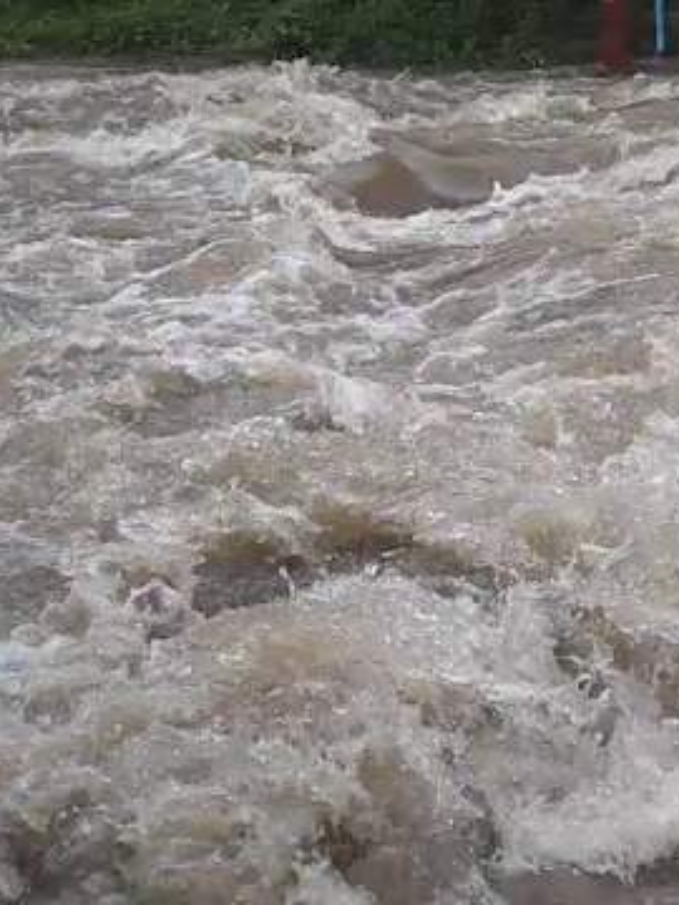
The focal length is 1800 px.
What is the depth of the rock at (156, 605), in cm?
430.5
